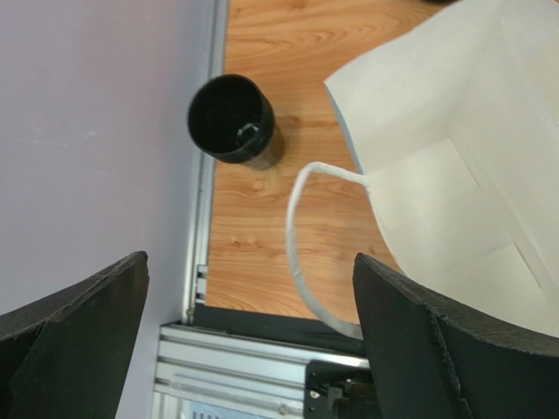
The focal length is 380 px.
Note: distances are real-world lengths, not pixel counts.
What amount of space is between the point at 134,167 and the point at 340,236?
26.9 cm

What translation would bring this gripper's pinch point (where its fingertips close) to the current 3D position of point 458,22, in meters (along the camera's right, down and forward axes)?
(0.113, -0.125, 0.070)

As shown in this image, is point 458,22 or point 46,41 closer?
point 458,22

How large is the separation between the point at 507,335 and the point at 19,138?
1.220ft

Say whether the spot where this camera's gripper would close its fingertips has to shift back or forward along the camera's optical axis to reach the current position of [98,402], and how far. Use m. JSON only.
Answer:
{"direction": "back", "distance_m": 0.054}

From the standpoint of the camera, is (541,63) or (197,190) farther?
(197,190)

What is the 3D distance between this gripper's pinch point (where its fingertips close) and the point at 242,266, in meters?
0.362

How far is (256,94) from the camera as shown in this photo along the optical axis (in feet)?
1.346

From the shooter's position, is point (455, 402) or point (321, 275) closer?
point (455, 402)

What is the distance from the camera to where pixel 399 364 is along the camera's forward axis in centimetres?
10.1

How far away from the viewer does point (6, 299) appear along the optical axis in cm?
30.7

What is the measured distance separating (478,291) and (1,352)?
429mm

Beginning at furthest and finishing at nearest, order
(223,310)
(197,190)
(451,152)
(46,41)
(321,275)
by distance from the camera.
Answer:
(197,190) > (223,310) > (321,275) > (451,152) > (46,41)

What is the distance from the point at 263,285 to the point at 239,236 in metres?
0.072

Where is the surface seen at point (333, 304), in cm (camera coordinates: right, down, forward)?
(6.5, 11.6, 46.6)

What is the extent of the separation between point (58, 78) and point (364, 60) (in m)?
0.296

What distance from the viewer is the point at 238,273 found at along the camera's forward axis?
0.505 meters

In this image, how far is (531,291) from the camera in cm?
38.5

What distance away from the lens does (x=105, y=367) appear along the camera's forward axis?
0.099m

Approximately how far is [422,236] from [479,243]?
5.7 centimetres

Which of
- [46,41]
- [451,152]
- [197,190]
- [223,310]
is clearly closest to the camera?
[46,41]

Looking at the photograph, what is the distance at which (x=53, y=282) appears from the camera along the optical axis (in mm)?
353

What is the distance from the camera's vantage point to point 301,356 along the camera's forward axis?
0.465 metres

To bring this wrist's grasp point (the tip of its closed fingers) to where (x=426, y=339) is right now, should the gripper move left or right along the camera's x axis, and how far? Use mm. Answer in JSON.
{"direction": "right", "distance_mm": 45}

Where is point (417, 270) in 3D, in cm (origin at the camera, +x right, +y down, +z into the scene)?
(14.5, 6.4, 40.8)

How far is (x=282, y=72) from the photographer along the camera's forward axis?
0.522 meters

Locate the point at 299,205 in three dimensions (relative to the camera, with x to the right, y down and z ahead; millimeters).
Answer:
(25, -5, 493)
